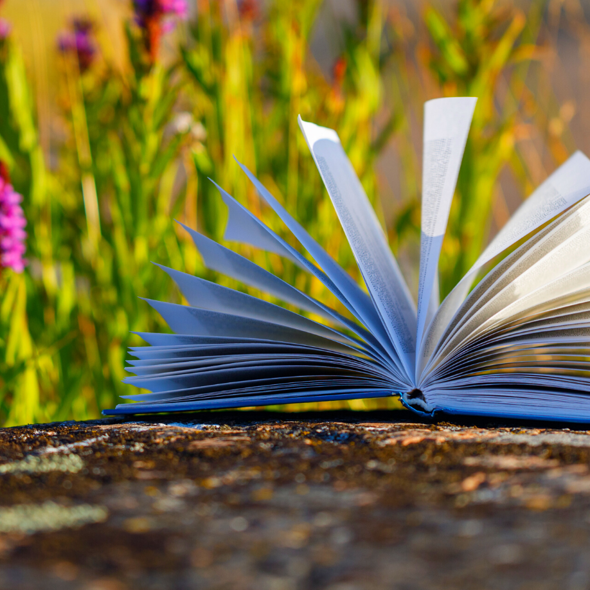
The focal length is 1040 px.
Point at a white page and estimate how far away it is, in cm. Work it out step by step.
Pixel: (438, 187)
Endpoints: (418, 352), (453, 98)
Apparent span = √((453 - 418)² + (352 - 98)²) = 256 px
Actual span ≈ 11.9 cm
Distance = focal length × actual span / apparent span = 1040 × 11.9 / 256 = 48.3 cm
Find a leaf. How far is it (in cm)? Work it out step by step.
Pixel: (446, 42)
Endpoints: (428, 9), (463, 74)
Apparent span = √((463 - 428)² + (74 - 9)²) = 74 px
Actual span ≈ 5.3 cm
Distance = focal length × actual span / apparent span = 1040 × 5.3 / 74 = 74.5 cm
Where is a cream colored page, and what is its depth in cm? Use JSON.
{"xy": [566, 250], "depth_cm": 45.5}
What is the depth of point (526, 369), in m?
0.452
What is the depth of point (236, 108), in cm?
69.5
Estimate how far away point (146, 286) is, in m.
0.666
